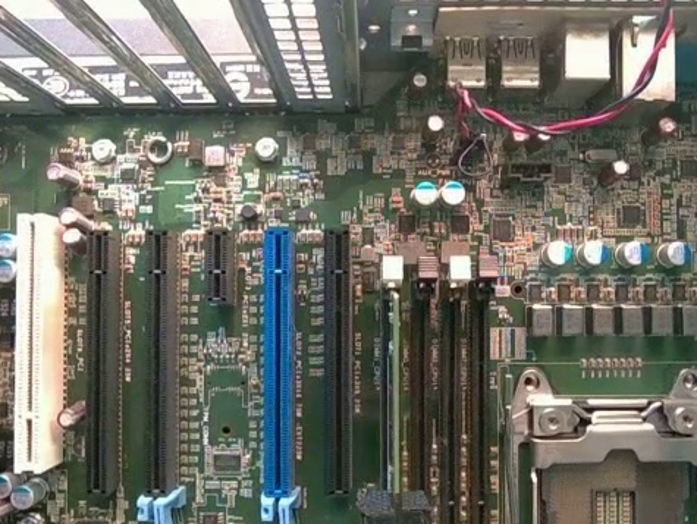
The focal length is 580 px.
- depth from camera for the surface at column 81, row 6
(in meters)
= 0.137
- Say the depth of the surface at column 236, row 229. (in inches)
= 8.2
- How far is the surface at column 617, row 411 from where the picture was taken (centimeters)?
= 19.4
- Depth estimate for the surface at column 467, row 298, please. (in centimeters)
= 19.8
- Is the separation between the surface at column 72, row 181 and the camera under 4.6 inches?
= no
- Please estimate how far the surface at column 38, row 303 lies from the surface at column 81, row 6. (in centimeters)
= 10.2
